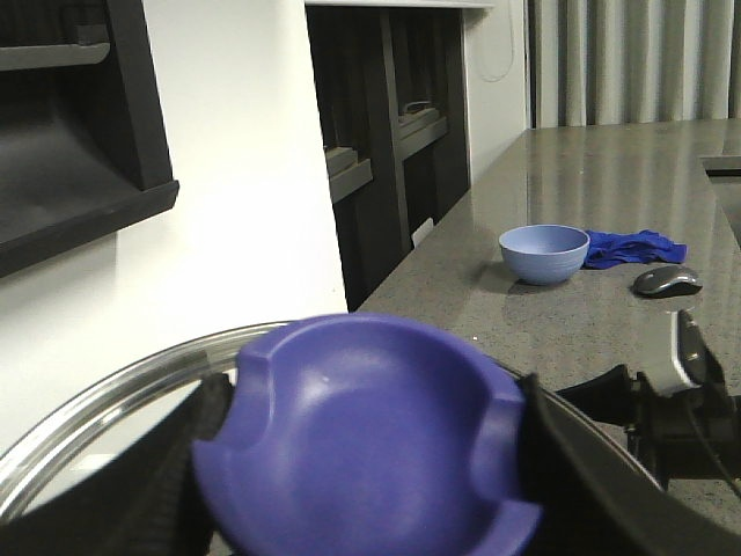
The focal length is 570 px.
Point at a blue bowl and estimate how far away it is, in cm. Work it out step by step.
Position in the image: (549, 257)
Edges: (503, 254), (586, 254)
Size in pixels = 586 - 503 = 83 px
Real size ≈ 12.7 cm
Distance from the camera = focal length · real size / size in pixels = 570 · 12.7 / 83 = 87.2 cm
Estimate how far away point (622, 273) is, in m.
0.943
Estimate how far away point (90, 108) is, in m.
0.426
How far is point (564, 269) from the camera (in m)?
0.901
